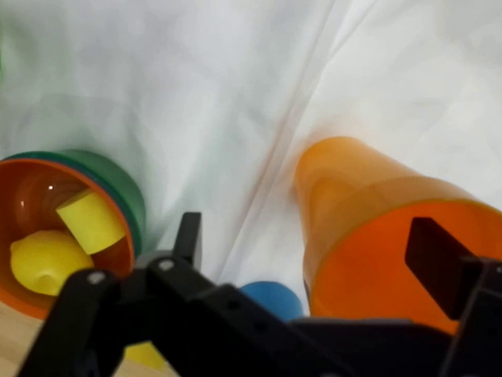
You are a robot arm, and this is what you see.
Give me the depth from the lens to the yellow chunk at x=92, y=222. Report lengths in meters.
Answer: Approximately 0.245 m.
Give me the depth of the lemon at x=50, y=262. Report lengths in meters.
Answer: Approximately 0.258 m.
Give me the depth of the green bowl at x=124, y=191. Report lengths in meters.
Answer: Approximately 0.260 m.
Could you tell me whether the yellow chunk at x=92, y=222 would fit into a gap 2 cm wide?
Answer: No.
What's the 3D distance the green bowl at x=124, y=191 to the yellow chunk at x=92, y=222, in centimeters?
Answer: Approximately 3.0 cm.
